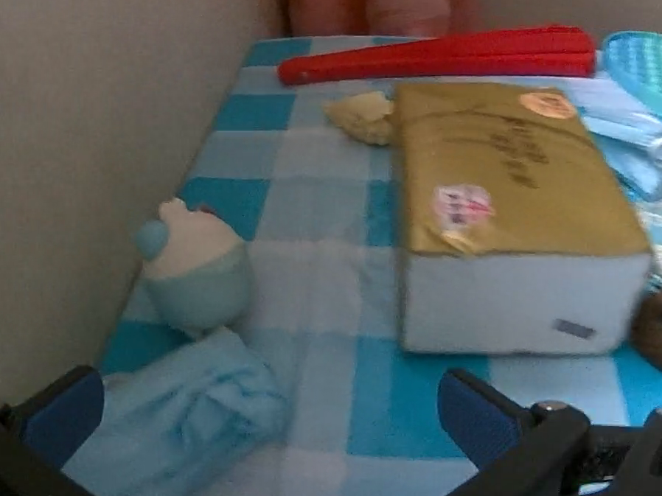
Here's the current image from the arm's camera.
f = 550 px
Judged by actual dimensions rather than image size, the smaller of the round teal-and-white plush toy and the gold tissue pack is the round teal-and-white plush toy.
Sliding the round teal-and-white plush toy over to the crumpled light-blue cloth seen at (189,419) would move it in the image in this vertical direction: down.
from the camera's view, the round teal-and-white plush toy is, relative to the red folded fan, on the left.
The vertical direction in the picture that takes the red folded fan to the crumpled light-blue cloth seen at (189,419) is down.
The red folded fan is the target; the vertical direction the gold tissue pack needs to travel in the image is up.
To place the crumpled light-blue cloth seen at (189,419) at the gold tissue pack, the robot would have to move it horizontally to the right in the image.
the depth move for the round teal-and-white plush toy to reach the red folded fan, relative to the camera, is farther
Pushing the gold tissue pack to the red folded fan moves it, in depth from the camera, farther
